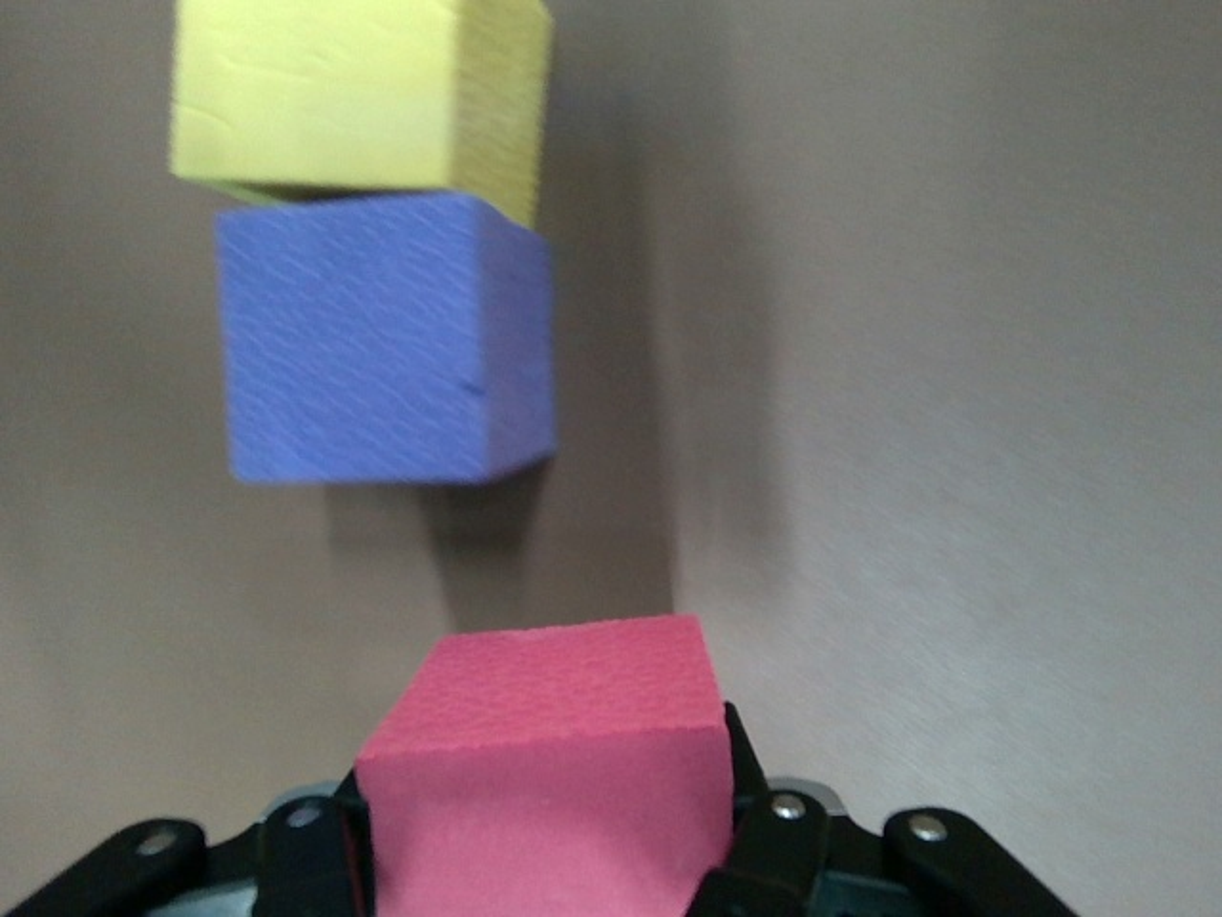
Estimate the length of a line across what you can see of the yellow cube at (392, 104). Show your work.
True size ≈ 8.4 cm
Opposite edges: (172, 91), (542, 114)
Apparent size = √((542 - 172)² + (114 - 91)²) = 371 px
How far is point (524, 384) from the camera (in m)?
0.18
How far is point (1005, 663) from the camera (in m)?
0.19
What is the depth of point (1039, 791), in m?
0.20
